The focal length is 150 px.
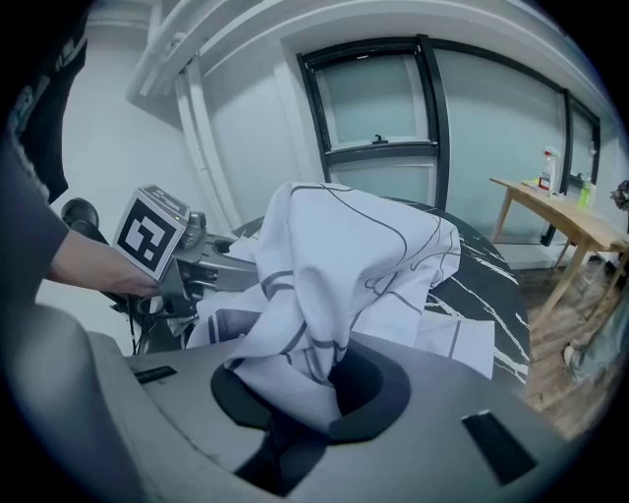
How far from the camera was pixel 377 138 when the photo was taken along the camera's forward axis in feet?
2.85

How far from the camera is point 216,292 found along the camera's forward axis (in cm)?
17.8

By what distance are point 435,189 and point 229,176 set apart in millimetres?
1659

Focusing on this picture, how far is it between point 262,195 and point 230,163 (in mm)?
388

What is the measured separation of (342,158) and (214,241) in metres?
1.13

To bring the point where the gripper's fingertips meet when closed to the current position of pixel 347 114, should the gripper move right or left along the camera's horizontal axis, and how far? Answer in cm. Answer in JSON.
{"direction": "right", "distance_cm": 25.2}

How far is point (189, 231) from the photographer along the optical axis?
0.15m

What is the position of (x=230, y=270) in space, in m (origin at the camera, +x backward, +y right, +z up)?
(-0.163, -0.100, -0.023)

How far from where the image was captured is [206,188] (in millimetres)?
933

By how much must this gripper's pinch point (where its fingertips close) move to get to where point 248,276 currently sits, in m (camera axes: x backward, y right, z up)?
(-0.066, -0.074, 0.022)

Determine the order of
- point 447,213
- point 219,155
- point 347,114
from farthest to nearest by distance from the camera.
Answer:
1. point 219,155
2. point 347,114
3. point 447,213

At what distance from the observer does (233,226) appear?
1081 mm

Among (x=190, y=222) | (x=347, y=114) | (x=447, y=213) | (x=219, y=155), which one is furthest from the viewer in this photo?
(x=219, y=155)

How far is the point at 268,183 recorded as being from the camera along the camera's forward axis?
100.8 centimetres

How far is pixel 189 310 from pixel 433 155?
1.43 metres

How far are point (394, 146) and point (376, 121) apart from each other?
0.23m

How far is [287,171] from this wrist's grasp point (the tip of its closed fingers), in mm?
1021

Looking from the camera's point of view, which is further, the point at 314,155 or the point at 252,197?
the point at 252,197

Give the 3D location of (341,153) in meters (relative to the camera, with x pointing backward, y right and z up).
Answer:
(-0.988, 0.205, 0.732)

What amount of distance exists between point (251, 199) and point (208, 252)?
3.708 feet

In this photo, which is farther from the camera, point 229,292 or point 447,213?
point 447,213

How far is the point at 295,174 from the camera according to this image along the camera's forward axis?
92.2 centimetres

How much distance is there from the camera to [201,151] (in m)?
0.79

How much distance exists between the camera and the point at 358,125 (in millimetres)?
878

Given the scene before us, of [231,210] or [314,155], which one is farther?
[231,210]

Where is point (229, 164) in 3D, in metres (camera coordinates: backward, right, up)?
(-0.996, -0.678, 0.695)
